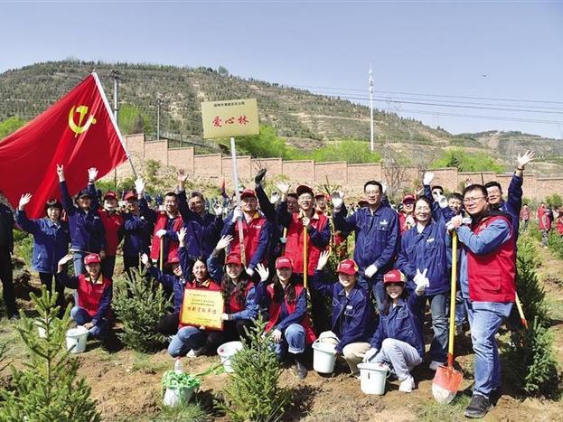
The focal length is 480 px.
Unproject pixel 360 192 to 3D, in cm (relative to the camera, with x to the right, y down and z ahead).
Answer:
(715, -173, 4401)

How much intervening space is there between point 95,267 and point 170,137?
74.5 meters

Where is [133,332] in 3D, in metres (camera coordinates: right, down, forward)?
(-1.94, 1.59, 6.26)

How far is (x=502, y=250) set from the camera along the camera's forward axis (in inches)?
170

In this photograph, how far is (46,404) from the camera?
338cm

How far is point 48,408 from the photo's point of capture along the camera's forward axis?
10.9ft

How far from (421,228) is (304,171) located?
39.9 metres

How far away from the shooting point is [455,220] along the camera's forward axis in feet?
15.1

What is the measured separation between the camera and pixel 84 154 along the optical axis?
26.3 ft

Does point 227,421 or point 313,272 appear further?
point 313,272

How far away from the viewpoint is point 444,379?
182 inches

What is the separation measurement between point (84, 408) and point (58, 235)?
4.28 meters

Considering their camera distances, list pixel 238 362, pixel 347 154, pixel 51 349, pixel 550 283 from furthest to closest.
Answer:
pixel 347 154, pixel 550 283, pixel 238 362, pixel 51 349

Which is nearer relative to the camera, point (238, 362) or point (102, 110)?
point (238, 362)

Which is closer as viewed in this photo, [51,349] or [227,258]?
[51,349]

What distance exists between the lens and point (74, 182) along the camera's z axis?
7893 millimetres

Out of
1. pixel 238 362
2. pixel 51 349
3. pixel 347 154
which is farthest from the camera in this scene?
pixel 347 154

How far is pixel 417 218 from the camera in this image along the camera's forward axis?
5584mm

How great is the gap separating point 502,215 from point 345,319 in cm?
201

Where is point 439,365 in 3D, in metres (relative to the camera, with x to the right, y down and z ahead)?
(1.70, 1.66, 5.21)

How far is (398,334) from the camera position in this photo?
5.10 meters

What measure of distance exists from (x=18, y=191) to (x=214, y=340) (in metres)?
4.01

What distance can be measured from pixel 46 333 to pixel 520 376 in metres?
4.41
